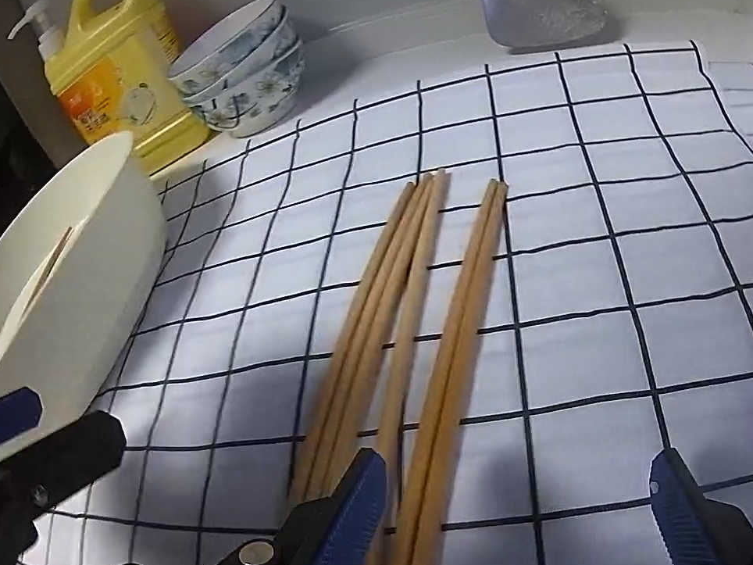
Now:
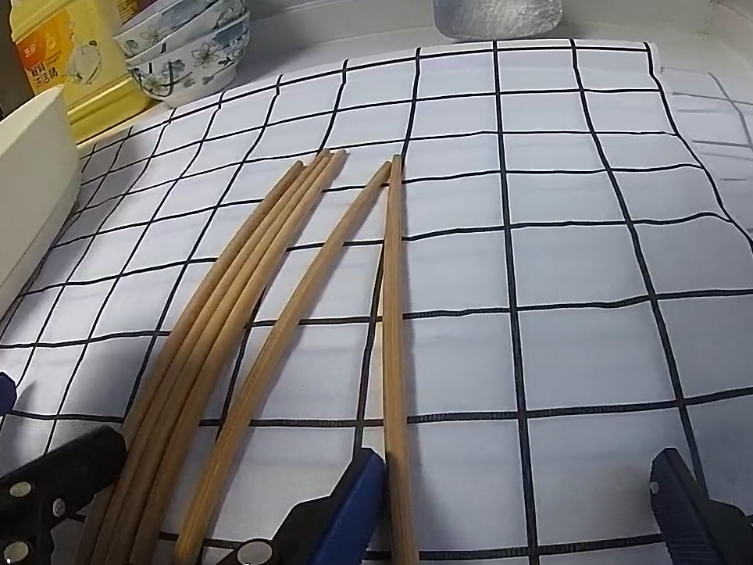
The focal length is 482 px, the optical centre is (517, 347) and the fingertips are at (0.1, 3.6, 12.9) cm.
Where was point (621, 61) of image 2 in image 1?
[673, 62]
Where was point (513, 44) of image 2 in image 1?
[573, 54]
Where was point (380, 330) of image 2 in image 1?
[523, 334]
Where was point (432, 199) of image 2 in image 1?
[540, 214]
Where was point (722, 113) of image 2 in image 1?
out of view
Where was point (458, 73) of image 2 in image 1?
[529, 86]
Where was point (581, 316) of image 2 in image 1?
[686, 308]
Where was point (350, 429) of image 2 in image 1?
[517, 419]
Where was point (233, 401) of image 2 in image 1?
[393, 410]
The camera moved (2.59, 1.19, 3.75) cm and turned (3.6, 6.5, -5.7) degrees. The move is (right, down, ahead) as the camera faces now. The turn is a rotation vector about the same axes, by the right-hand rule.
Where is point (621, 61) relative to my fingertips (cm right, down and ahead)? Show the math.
Match in image 1: (673, 62)
Lens distortion: too large to triangulate
Depth by eye ≈ 24.9 cm
Right of the camera ≈ 6.3 cm
Down from the camera ≈ -17.3 cm
Offset = (right, down, depth) − fingertips = (6.3, -17.3, 24.9) − (0.1, 3.6, 12.9) = (6.2, -20.9, 12.0) cm
Would the fingertips close on that exact spot? no
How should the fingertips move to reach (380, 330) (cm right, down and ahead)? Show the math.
Match in image 1: (523, 334)
Lens distortion: small
With the camera's turn undone = (523, 334) rotated by (-3.6, -6.5, 5.7) degrees = (468, 362)
Disparity in x = 468 − 380 = 88 px
Pixels from centre = 468 − 517 = -49 px
Depth = (focal length × move right − pixels from centre × move ahead) / disparity = (482 × 2.59 − (-49) × 3.75) / 88 = (1248.38 − (-183.75)) / 88 = 1432.13 / 88 = 16.3 cm
Right of the camera = (x − centre x) × depth / focal length = (380 − 517) × 16.3 / 482 = -4.6 cm
Down from the camera = (y − centre y) × depth / focal length = (330 − 347) × 16.3 / 482 = -0.6 cm
Offset = (right, down, depth) − fingertips = (-4.6, -0.6, 16.3) − (0.1, 3.6, 12.9) = (-4.7, -4.2, 3.4) cm
Would the fingertips close on that exact spot? no
